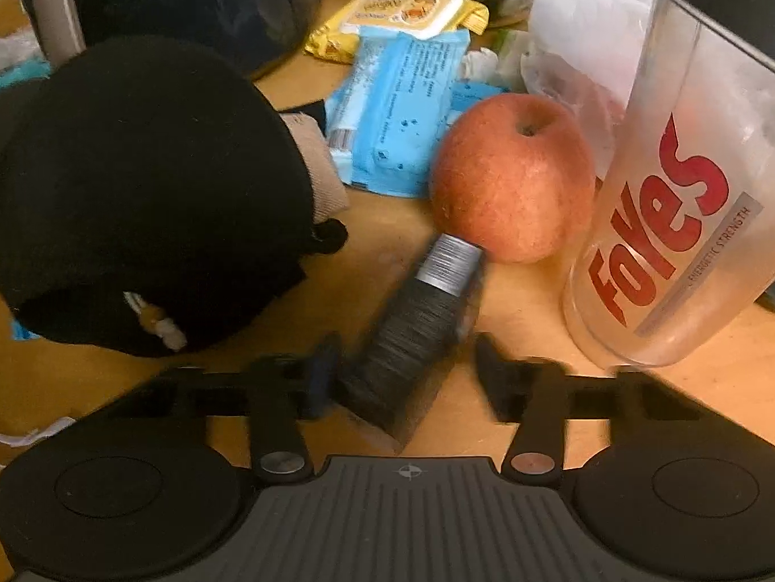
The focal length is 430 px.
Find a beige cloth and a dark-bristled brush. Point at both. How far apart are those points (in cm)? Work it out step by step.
Beige cloth: at (318, 173), depth ≈ 18.1 cm
Dark-bristled brush: at (415, 333), depth ≈ 12.1 cm
Offset in the image plane ≈ 6.8 cm
Depth offset = 18.1 - 12.1 = 6.0 cm
Straight-line distance = √(offset in the image plane² + depth offset²) = √(6.8² + 6.0²) = 9.1 cm
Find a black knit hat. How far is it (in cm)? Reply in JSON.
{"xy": [130, 184], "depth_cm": 11.8}
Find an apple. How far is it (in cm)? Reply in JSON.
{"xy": [512, 179], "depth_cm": 16.0}
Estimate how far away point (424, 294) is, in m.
0.13
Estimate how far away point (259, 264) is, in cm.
15.6
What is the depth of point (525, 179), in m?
0.16
